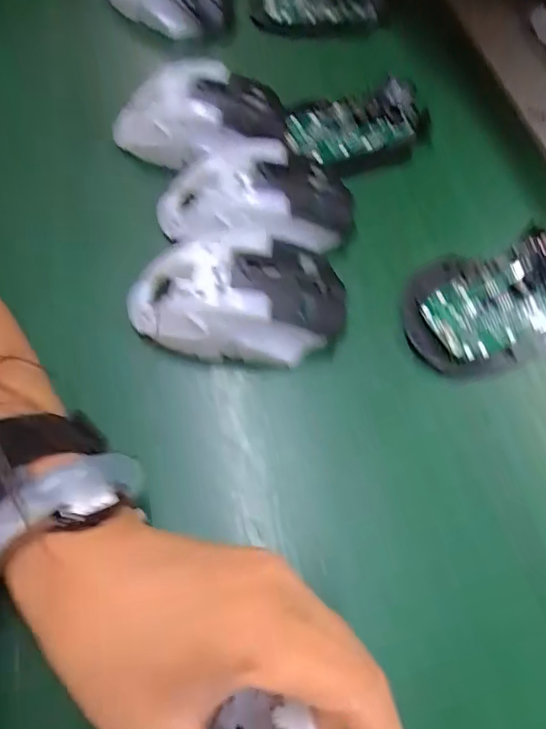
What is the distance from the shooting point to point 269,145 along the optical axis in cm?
29.1

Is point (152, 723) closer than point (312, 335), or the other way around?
point (152, 723)

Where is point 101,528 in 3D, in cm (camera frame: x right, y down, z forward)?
(-6.2, 5.9, 18.6)

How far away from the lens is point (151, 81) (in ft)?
1.017

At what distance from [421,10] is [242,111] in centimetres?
26.1

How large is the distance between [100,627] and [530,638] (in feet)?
0.682

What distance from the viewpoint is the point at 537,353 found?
0.276 metres

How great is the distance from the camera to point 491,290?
0.946ft

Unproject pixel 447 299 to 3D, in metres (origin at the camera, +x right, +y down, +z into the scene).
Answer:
(0.097, -0.036, 0.284)

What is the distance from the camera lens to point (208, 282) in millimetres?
258

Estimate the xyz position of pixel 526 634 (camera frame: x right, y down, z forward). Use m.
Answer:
(0.124, 0.132, 0.251)

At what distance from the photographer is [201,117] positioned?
0.996 feet

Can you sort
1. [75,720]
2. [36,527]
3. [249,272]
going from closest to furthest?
[36,527] → [75,720] → [249,272]

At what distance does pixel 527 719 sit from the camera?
0.244 m

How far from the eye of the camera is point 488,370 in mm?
272

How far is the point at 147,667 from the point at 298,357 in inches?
6.29

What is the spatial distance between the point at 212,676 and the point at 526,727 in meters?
0.187

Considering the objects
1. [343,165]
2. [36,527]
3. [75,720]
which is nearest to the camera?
[36,527]

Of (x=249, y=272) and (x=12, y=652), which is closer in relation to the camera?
(x=12, y=652)

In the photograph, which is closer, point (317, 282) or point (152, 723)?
point (152, 723)

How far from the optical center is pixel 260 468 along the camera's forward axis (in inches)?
9.61

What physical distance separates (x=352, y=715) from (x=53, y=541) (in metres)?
0.111

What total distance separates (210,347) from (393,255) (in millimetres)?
148
